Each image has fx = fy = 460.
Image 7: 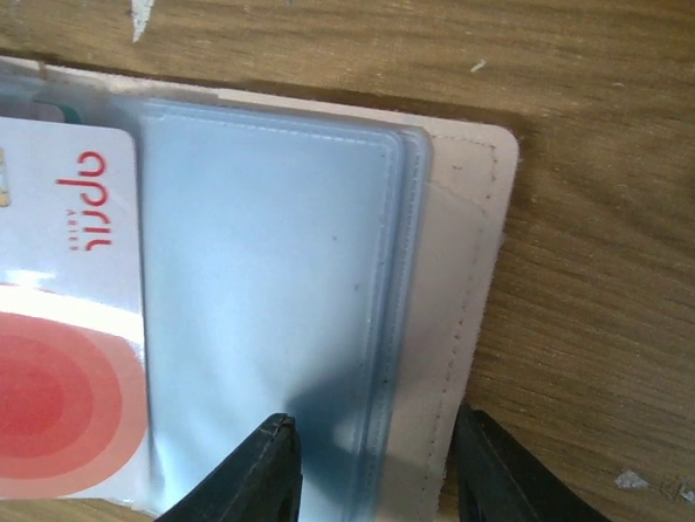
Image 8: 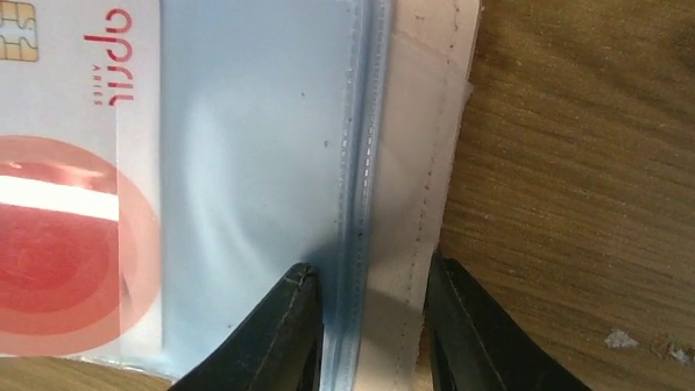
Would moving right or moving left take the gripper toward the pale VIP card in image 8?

left

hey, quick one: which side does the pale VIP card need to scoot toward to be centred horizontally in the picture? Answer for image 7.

right

